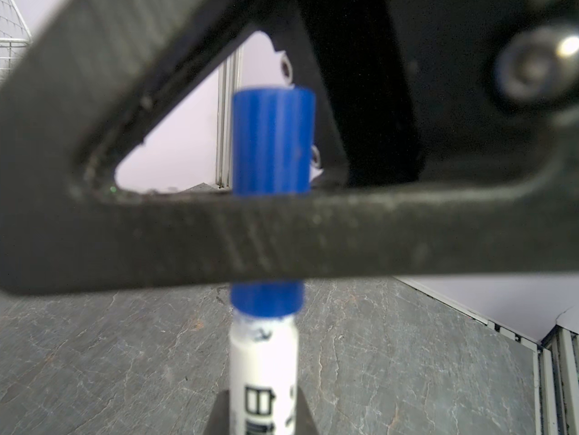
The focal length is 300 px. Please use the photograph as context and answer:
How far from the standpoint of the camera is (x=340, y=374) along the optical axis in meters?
0.393

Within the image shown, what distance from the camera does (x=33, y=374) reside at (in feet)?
1.013

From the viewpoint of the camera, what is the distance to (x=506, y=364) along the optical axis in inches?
18.14

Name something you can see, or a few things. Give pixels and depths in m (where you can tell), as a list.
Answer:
- blue cap (272, 145): 0.049 m
- held pen (261, 358)

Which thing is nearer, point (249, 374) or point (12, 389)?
point (249, 374)

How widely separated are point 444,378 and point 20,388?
512 millimetres

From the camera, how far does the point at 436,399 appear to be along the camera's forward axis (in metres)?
0.392

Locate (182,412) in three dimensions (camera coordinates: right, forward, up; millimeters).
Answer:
(-117, 312, -199)

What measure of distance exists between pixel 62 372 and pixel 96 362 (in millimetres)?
36

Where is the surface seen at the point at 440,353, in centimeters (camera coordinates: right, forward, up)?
(20.9, 45.4, -18.1)

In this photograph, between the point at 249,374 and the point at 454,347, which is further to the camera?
the point at 454,347

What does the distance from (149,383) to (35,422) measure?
0.368 ft

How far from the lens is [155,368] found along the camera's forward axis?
34.6cm

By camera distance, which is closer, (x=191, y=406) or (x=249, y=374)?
(x=249, y=374)

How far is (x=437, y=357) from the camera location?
1.467 ft

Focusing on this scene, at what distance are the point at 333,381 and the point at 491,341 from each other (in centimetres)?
27.1

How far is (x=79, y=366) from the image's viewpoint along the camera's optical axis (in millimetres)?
328

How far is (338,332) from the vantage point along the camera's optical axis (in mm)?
449
